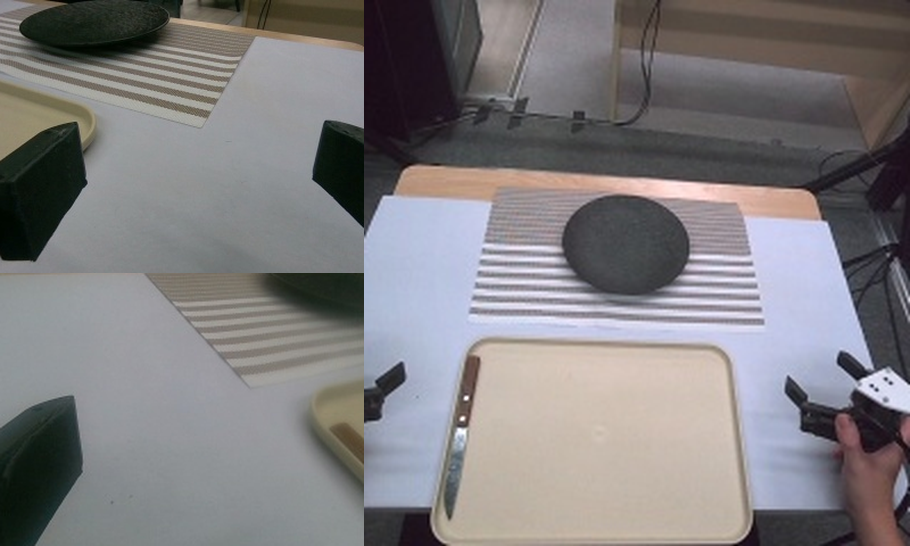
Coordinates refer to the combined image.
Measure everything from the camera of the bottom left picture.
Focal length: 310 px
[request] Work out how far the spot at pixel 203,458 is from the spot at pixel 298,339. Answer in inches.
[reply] It's about 7.2 in.
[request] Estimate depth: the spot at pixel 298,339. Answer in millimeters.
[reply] 293 mm, roughly.
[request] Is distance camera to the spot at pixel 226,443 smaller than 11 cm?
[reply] Nope.
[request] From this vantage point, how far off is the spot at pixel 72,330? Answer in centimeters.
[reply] 26.3 cm or so.
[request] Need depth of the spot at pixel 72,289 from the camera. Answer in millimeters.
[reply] Somewhere near 324 mm.
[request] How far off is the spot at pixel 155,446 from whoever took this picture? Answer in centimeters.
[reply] I'd say 17.9 cm.
